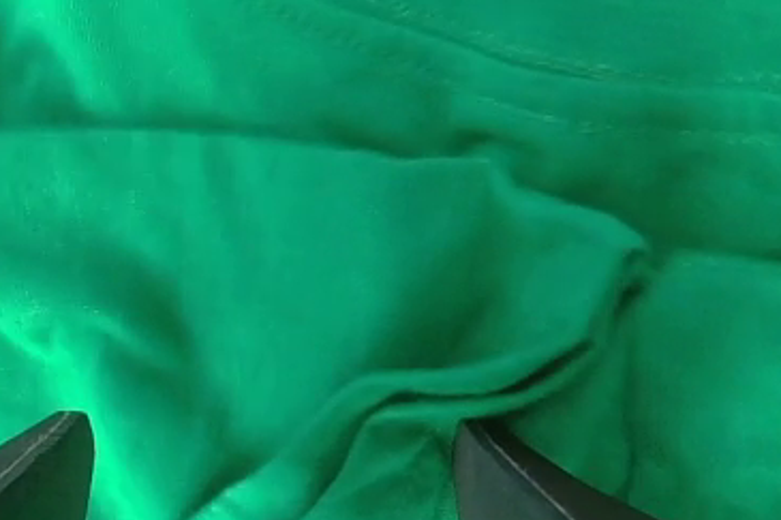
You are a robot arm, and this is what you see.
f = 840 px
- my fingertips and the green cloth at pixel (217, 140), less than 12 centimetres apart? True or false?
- true
